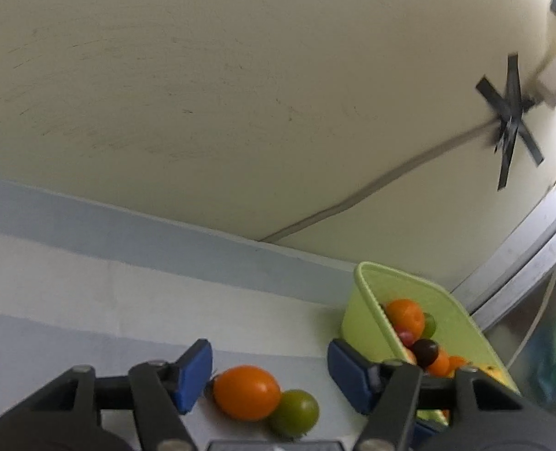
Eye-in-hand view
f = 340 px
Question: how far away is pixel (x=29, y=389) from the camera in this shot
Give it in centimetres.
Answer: 10.9 centimetres

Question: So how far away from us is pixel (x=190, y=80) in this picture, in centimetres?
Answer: 21.8 centimetres

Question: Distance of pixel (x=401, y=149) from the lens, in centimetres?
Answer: 31.8 centimetres

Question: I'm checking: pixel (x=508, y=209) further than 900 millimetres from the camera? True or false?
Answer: false

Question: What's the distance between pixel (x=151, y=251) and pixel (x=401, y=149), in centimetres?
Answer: 24.7 centimetres

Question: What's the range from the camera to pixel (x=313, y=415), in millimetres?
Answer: 155 millimetres

